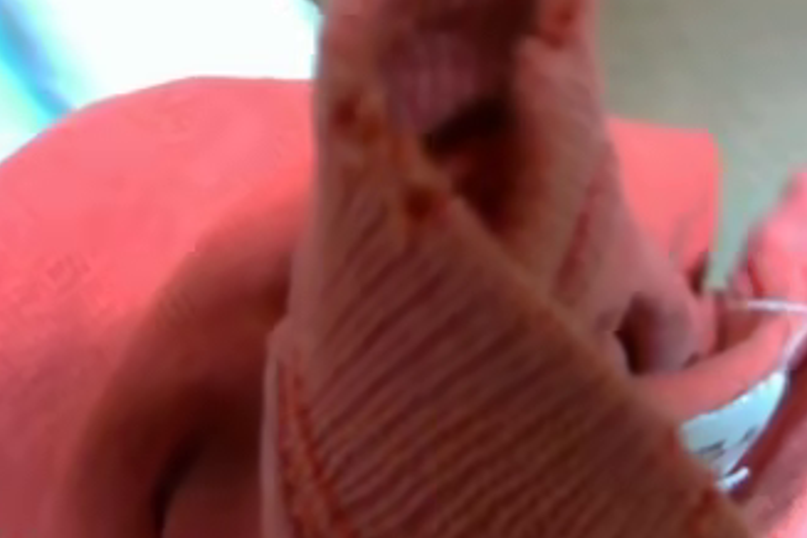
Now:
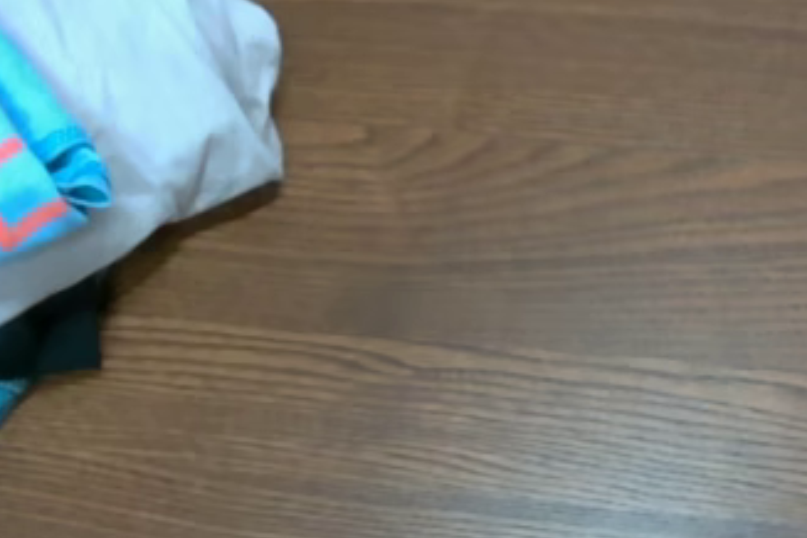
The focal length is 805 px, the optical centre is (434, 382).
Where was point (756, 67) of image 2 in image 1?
out of view
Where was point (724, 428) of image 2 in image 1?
out of view
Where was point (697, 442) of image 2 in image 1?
out of view
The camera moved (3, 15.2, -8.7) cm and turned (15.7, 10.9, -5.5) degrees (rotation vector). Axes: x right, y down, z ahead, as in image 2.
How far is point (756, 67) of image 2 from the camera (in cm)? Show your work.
Same point in image 1: out of view, so can't triangulate
Estimated depth ~ 43.8 cm
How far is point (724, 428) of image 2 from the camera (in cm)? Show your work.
Same point in image 1: out of view, so can't triangulate
Estimated depth ~ 36.5 cm
